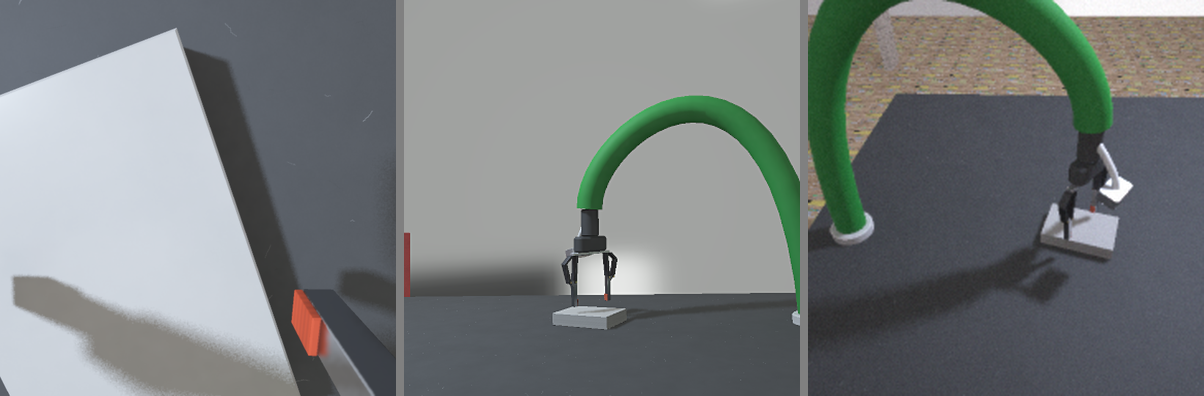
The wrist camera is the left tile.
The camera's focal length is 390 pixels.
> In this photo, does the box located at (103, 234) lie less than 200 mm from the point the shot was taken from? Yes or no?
Yes.
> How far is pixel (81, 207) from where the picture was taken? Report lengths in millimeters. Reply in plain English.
Pixel (81, 207) has a depth from the camera of 128 mm.
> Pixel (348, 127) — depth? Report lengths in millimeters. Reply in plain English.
Seen from the camera, pixel (348, 127) lies at a depth of 156 mm.
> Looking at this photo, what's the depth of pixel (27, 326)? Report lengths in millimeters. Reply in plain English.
The range from the camera to pixel (27, 326) is 135 mm.
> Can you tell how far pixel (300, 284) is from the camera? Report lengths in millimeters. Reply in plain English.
The camera is separated from pixel (300, 284) by 168 mm.
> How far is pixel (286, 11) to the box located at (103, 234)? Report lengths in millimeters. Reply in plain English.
distance from pixel (286, 11) to the box located at (103, 234) is roughly 106 mm
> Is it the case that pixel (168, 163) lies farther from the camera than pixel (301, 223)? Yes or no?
No.
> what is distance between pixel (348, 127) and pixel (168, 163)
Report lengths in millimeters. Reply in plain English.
Between pixel (348, 127) and pixel (168, 163), the distance is 77 mm.
